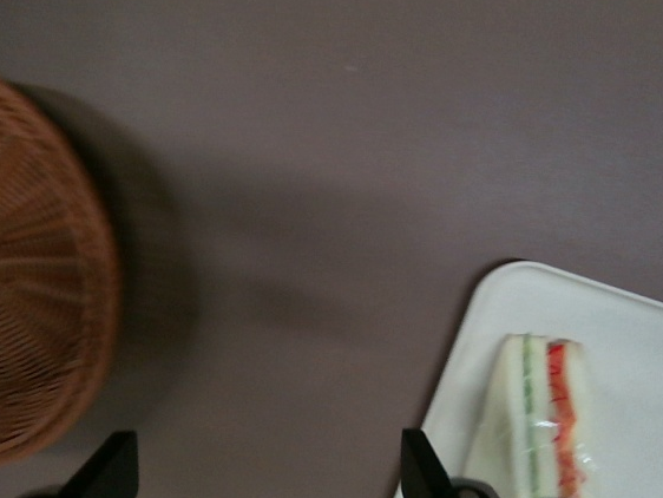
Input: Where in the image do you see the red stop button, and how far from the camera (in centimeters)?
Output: I can't tell, because I don't see any red stop button.
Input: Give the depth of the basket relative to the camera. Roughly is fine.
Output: 35 centimetres.
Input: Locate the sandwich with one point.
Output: (542, 428)
